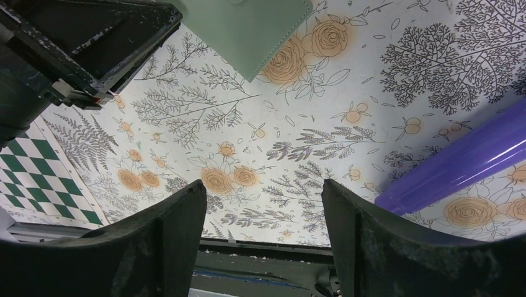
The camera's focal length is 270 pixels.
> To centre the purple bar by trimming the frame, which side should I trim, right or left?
Left.
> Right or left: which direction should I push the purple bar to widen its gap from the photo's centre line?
Right.
